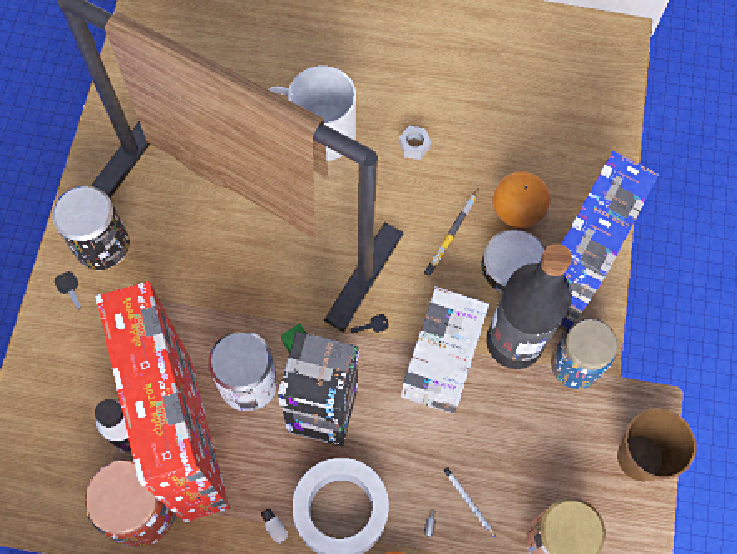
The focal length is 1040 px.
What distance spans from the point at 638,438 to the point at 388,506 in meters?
0.334

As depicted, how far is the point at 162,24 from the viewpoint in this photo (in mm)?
1519

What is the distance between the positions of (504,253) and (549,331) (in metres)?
0.186

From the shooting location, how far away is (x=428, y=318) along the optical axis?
50.84 inches

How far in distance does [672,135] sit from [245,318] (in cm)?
130.5

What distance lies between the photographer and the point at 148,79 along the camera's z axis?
1.147m

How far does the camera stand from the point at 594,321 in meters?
1.262

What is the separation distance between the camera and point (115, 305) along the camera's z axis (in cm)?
105.8

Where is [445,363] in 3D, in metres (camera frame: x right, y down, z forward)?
(0.094, 0.106, 1.272)

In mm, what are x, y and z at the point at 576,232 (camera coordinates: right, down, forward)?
(236, -51, 1176)

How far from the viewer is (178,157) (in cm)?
130.7

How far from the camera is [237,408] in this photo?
1.310m

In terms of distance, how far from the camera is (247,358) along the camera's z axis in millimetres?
1231

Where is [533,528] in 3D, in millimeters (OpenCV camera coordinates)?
(194, 296, 1224)

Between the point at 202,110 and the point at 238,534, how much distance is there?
510mm

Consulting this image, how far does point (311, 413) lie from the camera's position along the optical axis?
1.171m
